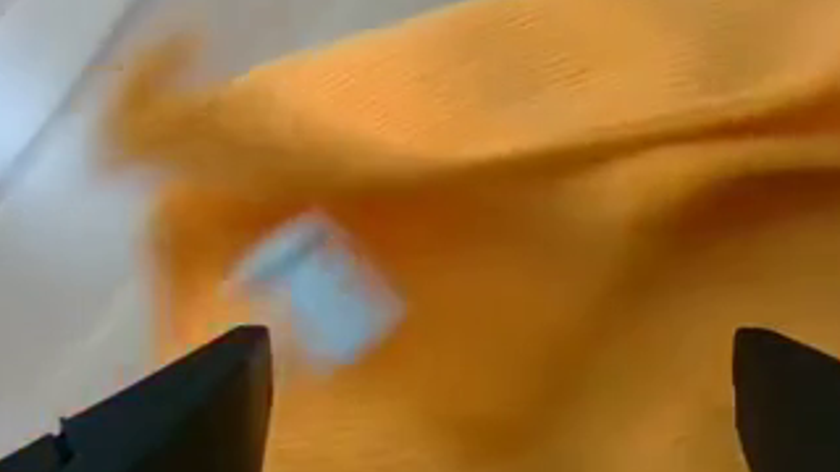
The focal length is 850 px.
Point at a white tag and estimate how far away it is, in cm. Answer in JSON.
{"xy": [350, 297], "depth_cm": 14.2}
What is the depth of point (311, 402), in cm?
14.0
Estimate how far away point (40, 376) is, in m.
0.175
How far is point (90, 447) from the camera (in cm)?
7.2
